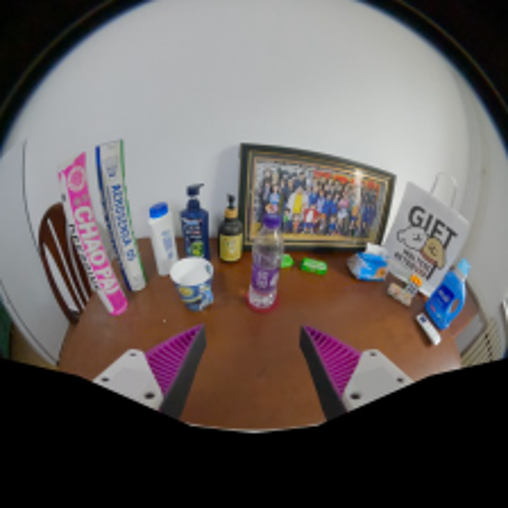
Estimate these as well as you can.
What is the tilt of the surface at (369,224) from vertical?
~11 deg
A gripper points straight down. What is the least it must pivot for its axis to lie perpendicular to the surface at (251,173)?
~81 deg
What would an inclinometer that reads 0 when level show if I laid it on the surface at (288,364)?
~0 deg
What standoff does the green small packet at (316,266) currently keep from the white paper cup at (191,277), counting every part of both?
~0.286 m
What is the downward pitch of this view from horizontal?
~35 deg
